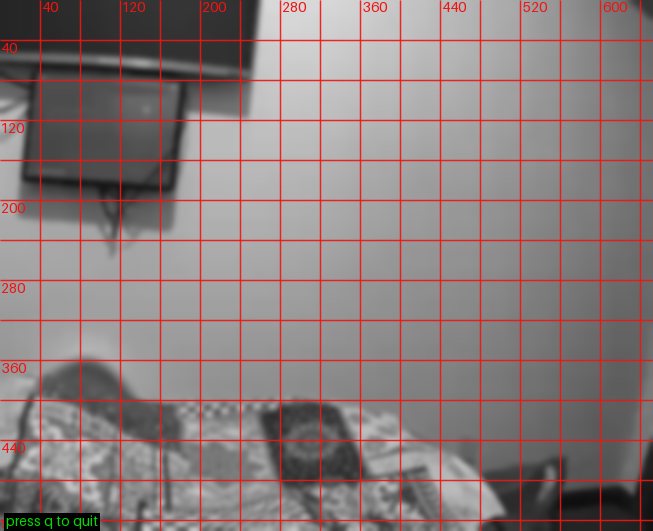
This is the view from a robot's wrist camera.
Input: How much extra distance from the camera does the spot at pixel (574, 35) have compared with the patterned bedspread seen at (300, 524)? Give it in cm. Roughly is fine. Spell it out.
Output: One hundred twenty-seven centimetres.
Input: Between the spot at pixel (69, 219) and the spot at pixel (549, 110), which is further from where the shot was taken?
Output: The spot at pixel (549, 110).
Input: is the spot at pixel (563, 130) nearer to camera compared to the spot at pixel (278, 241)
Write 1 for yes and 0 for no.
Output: 0
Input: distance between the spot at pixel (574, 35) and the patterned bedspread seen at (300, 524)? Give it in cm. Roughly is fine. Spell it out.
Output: One hundred ninety-three centimetres.
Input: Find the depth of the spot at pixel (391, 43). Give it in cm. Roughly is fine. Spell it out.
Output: One hundred seventy-two centimetres.
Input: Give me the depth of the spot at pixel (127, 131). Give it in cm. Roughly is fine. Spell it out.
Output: One hundred forty-five centimetres.
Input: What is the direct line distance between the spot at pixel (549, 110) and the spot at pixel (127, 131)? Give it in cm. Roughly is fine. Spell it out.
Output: One hundred thirty-five centimetres.
